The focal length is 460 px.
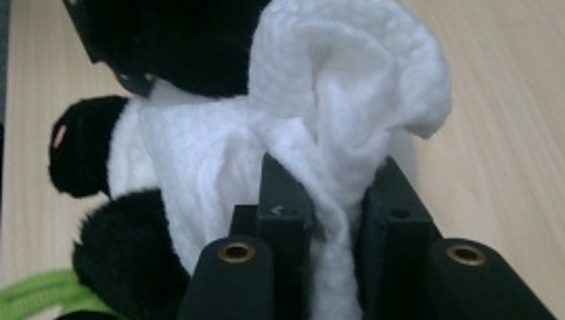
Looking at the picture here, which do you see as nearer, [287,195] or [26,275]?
[287,195]

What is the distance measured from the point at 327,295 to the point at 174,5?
95 millimetres

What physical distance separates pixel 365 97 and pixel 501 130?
0.214 metres

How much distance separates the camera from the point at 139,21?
134 millimetres

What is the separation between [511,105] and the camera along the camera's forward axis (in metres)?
0.274

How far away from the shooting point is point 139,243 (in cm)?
12.1

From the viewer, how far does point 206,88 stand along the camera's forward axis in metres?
0.141

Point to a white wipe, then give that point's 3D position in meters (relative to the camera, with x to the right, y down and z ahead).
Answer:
(337, 120), at (0.010, -0.008, 0.086)

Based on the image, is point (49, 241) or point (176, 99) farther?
point (49, 241)

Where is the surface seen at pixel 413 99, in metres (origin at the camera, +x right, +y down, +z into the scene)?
(0.025, -0.012, 0.087)

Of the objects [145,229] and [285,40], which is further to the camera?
[145,229]

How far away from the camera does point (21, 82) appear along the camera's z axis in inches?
10.80

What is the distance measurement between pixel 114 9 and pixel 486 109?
0.222m

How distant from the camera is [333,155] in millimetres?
87

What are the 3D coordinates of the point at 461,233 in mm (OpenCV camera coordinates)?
(95, 39, 243)

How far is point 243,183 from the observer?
9.8 centimetres

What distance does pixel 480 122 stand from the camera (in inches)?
10.61

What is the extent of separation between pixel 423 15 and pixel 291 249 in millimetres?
268
